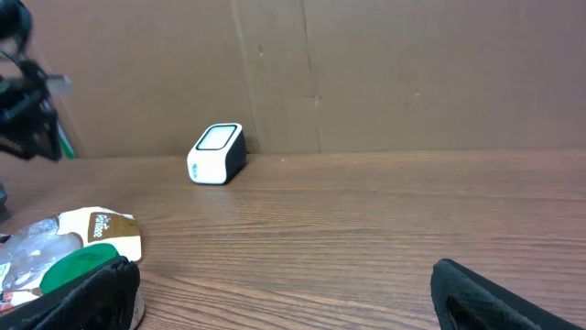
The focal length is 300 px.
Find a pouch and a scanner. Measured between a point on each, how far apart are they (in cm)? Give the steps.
Pouch: pixel (96, 230), depth ≈ 40.8 cm
Scanner: pixel (217, 152), depth ≈ 57.6 cm
Difference in the image plane ≈ 17.1 cm
Depth difference = 57.6 - 40.8 = 16.8 cm
Total distance = √(difference in the image plane² + depth difference²) = √(17.1² + 16.8²) = 24.0 cm
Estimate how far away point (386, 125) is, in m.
0.594
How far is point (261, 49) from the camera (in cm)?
60.4
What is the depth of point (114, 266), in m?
0.085
